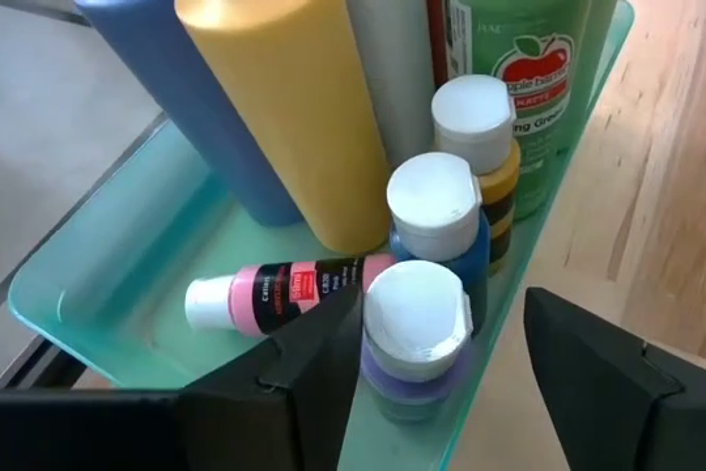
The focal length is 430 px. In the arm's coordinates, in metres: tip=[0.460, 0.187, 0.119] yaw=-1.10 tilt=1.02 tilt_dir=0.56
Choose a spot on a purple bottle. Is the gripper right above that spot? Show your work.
Purple bottle: pixel (412, 343)
Spot straight below the gripper: (447, 313)
Offset right in the picture ~ -0.009 m
Offset up in the picture ~ -0.010 m
Picture right, in the arm's axes = (cos(yaw), sin(yaw)) = (cos(-1.10), sin(-1.10)) = (0.454, -0.891)
Picture up, in the arm's axes = (-sin(yaw), cos(yaw)) = (0.891, 0.454)
Move = offset right * picture right + offset up * picture up = -0.009 * (0.454, -0.891) + (-0.010) * (0.891, 0.454) = (-0.013, 0.003) m
Goal = tip + move = (0.460, 0.187) + (-0.013, 0.003) = (0.447, 0.190) m
Length of the move = sqrt((-0.013)**2 + 0.003**2) = 0.013 m
Lined up (within 0.02 m)? 0.013 < 0.02, so yes
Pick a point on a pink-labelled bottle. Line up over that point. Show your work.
Pink-labelled bottle: pixel (281, 285)
Spot straight below the gripper: (447, 313)
Offset right in the picture ~ -0.073 m
Offset up in the picture ~ 0.044 m
Picture right, in the arm's axes = (cos(yaw), sin(yaw)) = (cos(-1.10), sin(-1.10)) = (0.454, -0.891)
Picture up, in the arm's axes = (-sin(yaw), cos(yaw)) = (0.891, 0.454)
Move = offset right * picture right + offset up * picture up = -0.073 * (0.454, -0.891) + 0.044 * (0.891, 0.454) = (0.006, 0.085) m
Goal = tip + move = (0.460, 0.187) + (0.006, 0.085) = (0.466, 0.272) m
Length of the move = sqrt(0.006**2 + 0.085**2) = 0.085 m
Lined up before moving (within 0.02 m)? 0.085 >= 0.02, so no
